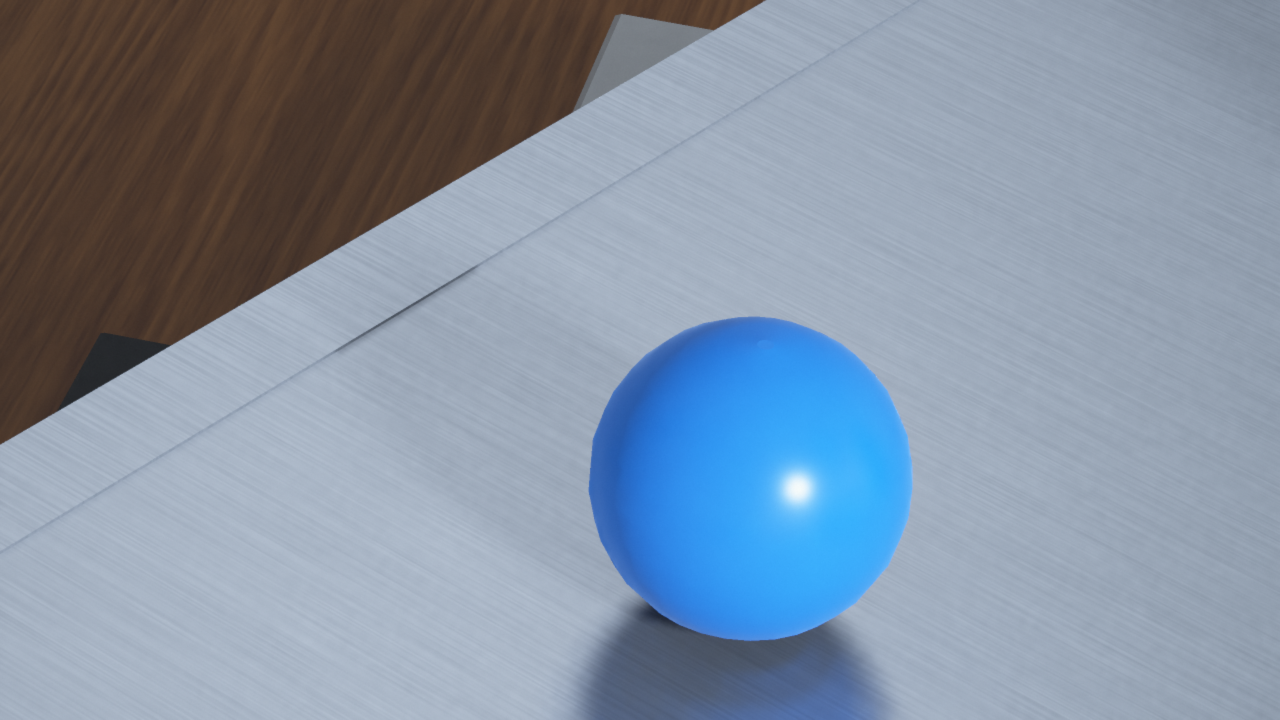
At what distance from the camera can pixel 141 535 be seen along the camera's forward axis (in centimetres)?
66.9

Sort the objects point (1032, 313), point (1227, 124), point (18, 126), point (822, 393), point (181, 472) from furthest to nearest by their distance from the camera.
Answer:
point (18, 126)
point (1227, 124)
point (1032, 313)
point (181, 472)
point (822, 393)

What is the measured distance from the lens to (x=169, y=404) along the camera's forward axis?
694mm

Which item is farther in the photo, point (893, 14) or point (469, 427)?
point (893, 14)

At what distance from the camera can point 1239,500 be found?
696 mm

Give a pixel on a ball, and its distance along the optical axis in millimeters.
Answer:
[750,478], 633 millimeters

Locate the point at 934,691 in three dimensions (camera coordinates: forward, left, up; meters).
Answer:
(0.655, -0.039, -0.044)

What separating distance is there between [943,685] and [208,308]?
7.299 ft

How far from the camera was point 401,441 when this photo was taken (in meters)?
0.69

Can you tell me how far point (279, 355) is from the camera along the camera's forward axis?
0.71 metres

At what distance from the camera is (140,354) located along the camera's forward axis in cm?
157.6

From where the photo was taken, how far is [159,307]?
9.375ft

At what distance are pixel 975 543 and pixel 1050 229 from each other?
0.272ft

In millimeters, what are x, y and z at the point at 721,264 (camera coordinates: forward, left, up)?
(735, -12, 14)

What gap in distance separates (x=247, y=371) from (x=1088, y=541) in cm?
12.1

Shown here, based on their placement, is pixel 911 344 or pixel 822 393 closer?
pixel 822 393

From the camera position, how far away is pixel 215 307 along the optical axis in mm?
2862

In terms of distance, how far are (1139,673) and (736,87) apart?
15.2cm
